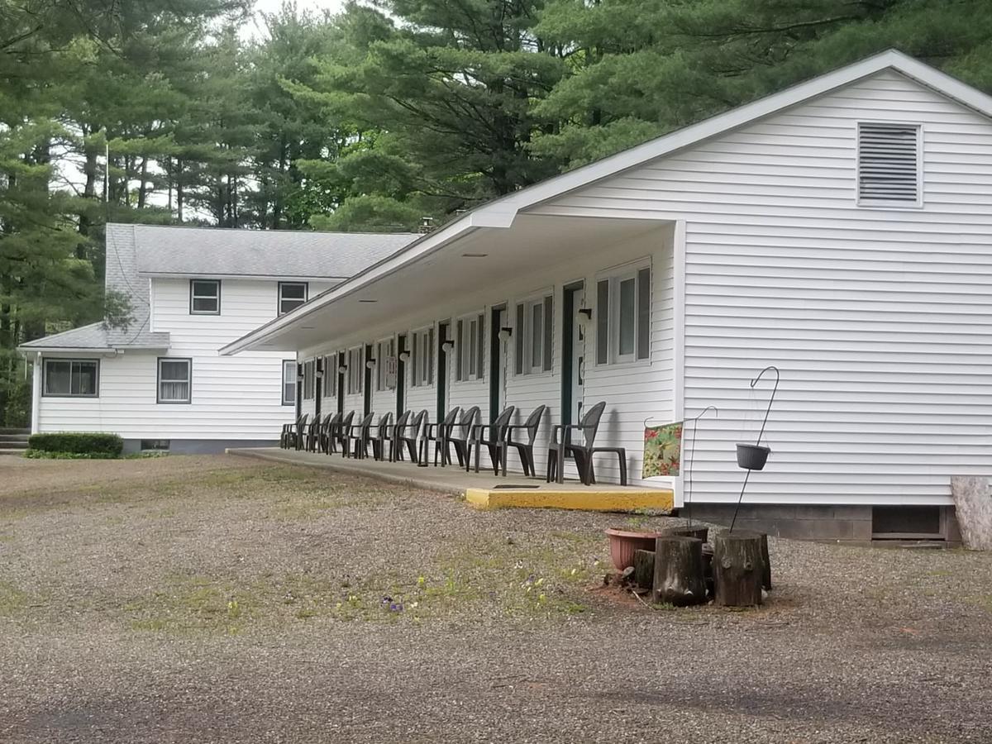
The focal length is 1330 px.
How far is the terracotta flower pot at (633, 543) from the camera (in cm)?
889.1
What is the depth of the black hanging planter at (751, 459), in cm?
1077.3
